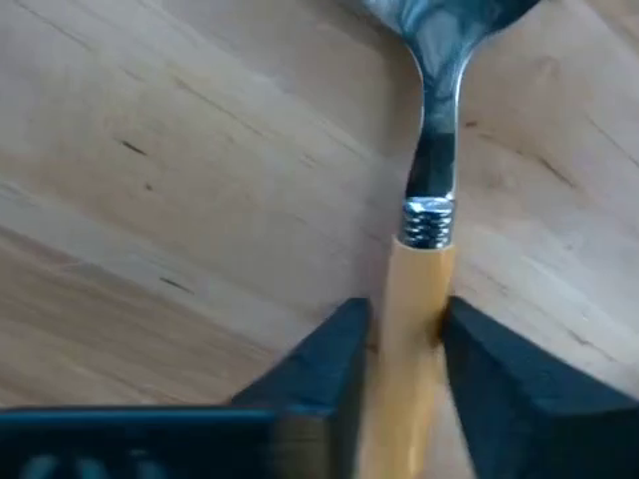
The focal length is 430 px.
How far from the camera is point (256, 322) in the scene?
11.1cm

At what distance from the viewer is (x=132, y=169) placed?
0.299 ft

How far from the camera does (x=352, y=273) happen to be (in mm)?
104

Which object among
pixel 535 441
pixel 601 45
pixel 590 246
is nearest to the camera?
pixel 535 441

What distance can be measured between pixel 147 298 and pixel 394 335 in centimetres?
5.9

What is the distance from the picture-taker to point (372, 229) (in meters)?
0.10

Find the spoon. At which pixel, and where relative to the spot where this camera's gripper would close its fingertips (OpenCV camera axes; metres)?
(424, 225), offset (0.000, -0.022, -0.020)

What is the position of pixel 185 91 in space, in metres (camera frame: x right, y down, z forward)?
(-0.025, -0.028, 0.084)

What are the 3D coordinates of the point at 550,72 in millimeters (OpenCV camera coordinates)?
(45, -33, 81)

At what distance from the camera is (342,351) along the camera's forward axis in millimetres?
74

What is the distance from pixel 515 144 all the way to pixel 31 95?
0.308 feet

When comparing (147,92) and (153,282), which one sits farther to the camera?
(153,282)

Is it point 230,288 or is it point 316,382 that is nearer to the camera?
point 316,382

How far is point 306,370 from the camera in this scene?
6.8 centimetres

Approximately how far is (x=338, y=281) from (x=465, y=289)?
0.03 meters

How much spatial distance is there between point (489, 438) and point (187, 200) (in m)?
0.07

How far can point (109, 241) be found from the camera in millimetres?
99

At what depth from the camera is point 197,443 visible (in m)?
0.04
